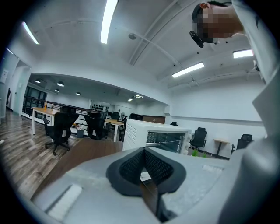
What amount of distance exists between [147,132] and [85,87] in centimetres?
476.5

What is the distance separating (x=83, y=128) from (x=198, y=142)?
4.304 m

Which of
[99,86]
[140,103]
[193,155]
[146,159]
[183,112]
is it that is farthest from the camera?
[140,103]

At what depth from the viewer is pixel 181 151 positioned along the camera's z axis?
0.378 m

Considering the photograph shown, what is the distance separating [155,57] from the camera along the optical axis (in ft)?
6.770

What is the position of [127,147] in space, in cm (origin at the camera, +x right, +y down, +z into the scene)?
(-7.7, 20.1, 34.5)

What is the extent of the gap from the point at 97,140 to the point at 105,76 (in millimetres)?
2461

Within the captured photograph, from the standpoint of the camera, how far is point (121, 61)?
2.353 m

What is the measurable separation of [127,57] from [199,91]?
139.73 inches

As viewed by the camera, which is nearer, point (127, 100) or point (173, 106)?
point (173, 106)

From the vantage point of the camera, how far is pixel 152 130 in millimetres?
255

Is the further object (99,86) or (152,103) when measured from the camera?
(152,103)

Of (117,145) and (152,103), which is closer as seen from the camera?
(117,145)

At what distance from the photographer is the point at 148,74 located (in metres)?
3.043

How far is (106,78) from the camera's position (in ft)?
7.124

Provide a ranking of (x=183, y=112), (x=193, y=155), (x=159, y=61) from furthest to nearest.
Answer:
(x=183, y=112), (x=159, y=61), (x=193, y=155)

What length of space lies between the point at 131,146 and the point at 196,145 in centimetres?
281.4

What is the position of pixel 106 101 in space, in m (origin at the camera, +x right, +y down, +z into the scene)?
(-2.132, -0.667, 3.827)

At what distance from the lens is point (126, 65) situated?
2488 millimetres

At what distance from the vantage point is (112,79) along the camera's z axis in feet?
7.489

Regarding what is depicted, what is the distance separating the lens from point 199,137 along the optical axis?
204.0 centimetres

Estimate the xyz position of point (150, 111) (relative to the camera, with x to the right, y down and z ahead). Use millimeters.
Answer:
(740, -45, 5045)

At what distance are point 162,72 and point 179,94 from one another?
152.8cm
